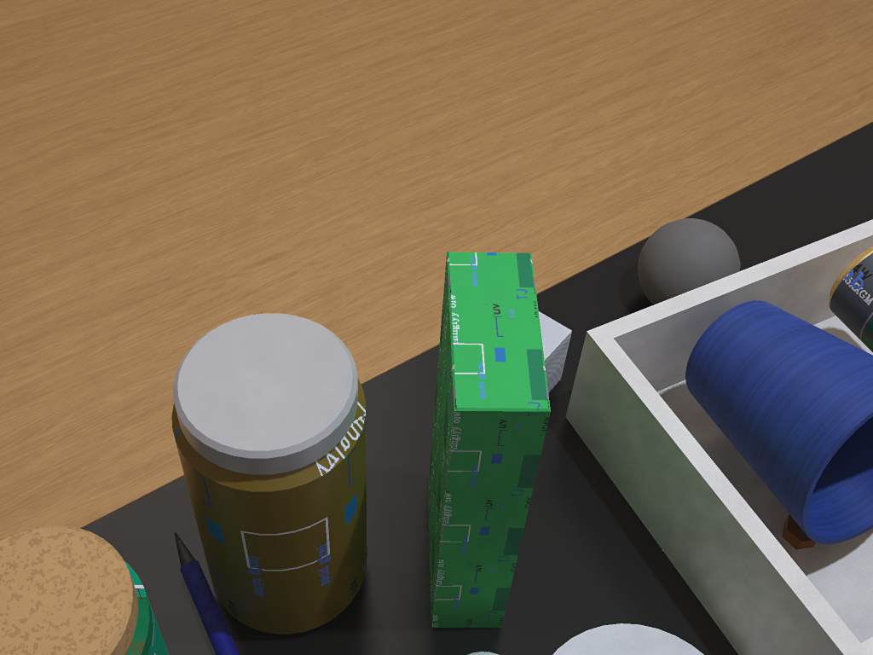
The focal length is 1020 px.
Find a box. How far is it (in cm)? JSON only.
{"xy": [484, 434], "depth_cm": 36.6}
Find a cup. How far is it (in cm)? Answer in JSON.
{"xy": [793, 413], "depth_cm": 46.1}
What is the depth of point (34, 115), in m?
1.866
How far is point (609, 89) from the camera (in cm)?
200.3
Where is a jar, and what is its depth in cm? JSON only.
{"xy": [275, 468], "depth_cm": 37.7}
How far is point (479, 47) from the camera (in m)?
2.076
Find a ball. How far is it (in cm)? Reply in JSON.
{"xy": [685, 258], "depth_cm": 58.7}
